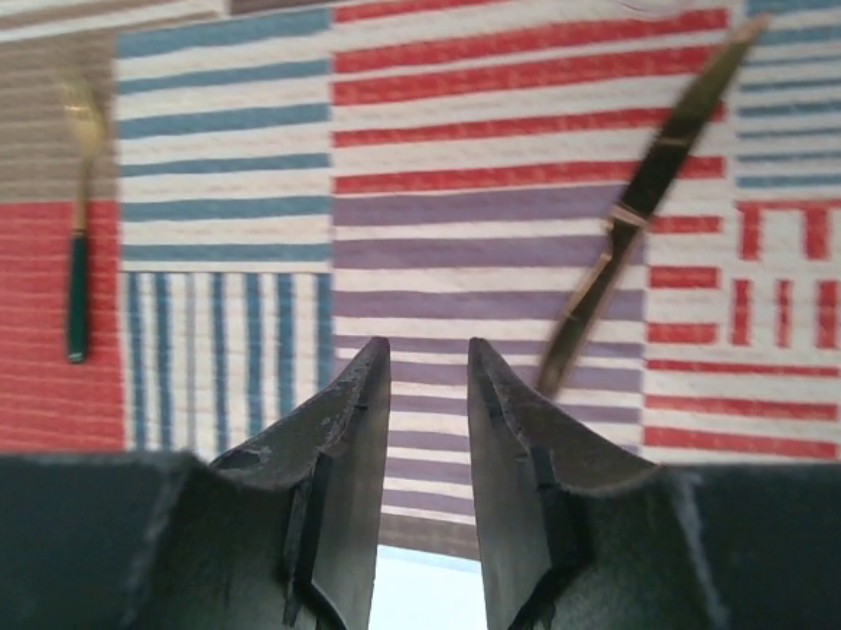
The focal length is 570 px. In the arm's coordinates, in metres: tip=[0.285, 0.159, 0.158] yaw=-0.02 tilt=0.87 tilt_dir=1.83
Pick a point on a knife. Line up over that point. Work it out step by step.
Knife: pixel (629, 217)
Going straight down, the gripper lands at: (514, 296)
Offset right in the picture ≈ 0.056 m
Offset up in the picture ≈ 0.040 m
Picture right, in the arm's axes = (cos(yaw), sin(yaw)) = (cos(-0.02), sin(-0.02)) = (1.000, -0.020)
Picture up, in the arm's axes = (-sin(yaw), cos(yaw)) = (0.020, 1.000)
Move = offset right * picture right + offset up * picture up = 0.056 * (1.000, -0.020) + 0.040 * (0.020, 1.000) = (0.057, 0.039) m
New position = tip + move = (0.285, 0.159) + (0.057, 0.039) = (0.342, 0.198) m
Distance to move = sqrt(0.057^2 + 0.039^2) = 0.069 m
Lined up already (within 0.02 m)? 0.069 >= 0.02, so no
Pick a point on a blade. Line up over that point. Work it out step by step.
Blade: pixel (694, 110)
Going straight down, the gripper lands at: (514, 296)
Offset right in the picture ≈ 0.083 m
Offset up in the picture ≈ 0.090 m
Picture right, in the arm's axes = (cos(yaw), sin(yaw)) = (cos(-0.02), sin(-0.02)) = (1.000, -0.020)
Picture up, in the arm's axes = (-sin(yaw), cos(yaw)) = (0.020, 1.000)
Move = offset right * picture right + offset up * picture up = 0.083 * (1.000, -0.020) + 0.090 * (0.020, 1.000) = (0.085, 0.088) m
New position = tip + move = (0.285, 0.159) + (0.085, 0.088) = (0.370, 0.247) m
Distance to move = sqrt(0.085^2 + 0.088^2) = 0.122 m
Lined up already (within 0.02 m)? 0.122 >= 0.02, so no
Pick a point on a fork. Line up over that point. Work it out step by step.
Fork: pixel (87, 123)
Going straight down, the gripper lands at: (514, 296)
Offset right in the picture ≈ -0.277 m
Offset up in the picture ≈ 0.103 m
Picture right, in the arm's axes = (cos(yaw), sin(yaw)) = (cos(-0.02), sin(-0.02)) = (1.000, -0.020)
Picture up, in the arm's axes = (-sin(yaw), cos(yaw)) = (0.020, 1.000)
Move = offset right * picture right + offset up * picture up = -0.277 * (1.000, -0.020) + 0.103 * (0.020, 1.000) = (-0.275, 0.109) m
New position = tip + move = (0.285, 0.159) + (-0.275, 0.109) = (0.010, 0.268) m
Distance to move = sqrt((-0.275)^2 + 0.109^2) = 0.296 m
Lined up already (within 0.02 m)? 0.296 >= 0.02, so no
